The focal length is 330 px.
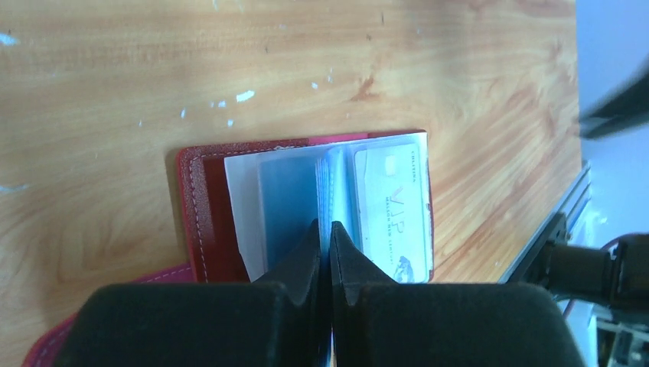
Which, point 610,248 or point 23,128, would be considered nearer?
point 23,128

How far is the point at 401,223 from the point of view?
18.8 centimetres

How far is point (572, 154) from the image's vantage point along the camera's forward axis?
1.646ft

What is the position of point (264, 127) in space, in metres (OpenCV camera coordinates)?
(-0.028, -0.025, 0.141)

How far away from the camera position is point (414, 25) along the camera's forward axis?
212 millimetres

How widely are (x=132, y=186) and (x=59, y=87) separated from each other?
0.113ft

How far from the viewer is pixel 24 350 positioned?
9.2cm

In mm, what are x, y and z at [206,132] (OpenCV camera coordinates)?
(-47, -20, 124)

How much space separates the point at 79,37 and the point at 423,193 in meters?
0.18

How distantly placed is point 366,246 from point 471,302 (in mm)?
139

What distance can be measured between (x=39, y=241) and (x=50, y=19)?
64 mm

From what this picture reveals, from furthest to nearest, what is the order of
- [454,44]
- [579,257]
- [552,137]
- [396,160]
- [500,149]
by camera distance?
[552,137]
[579,257]
[500,149]
[454,44]
[396,160]

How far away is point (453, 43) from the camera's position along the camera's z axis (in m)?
0.25

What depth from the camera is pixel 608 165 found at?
58.3 cm

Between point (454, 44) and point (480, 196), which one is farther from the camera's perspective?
point (480, 196)

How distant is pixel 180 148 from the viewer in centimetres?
11.8

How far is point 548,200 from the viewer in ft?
1.40

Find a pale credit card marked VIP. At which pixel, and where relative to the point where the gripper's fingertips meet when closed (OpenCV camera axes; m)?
(392,215), offset (0.035, -0.003, 0.033)
